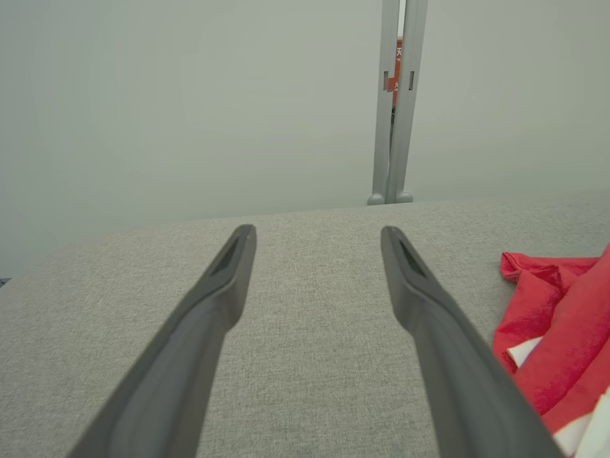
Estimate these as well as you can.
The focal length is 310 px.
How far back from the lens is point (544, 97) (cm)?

About 61.8 cm.

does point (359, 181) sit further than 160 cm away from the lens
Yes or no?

No.

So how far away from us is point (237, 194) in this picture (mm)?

Around 703 mm.

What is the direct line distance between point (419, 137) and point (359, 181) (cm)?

That's roughly 15.7 cm.

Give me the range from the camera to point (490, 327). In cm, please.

Approximately 22.7 cm.

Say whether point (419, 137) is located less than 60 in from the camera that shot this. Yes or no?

Yes.

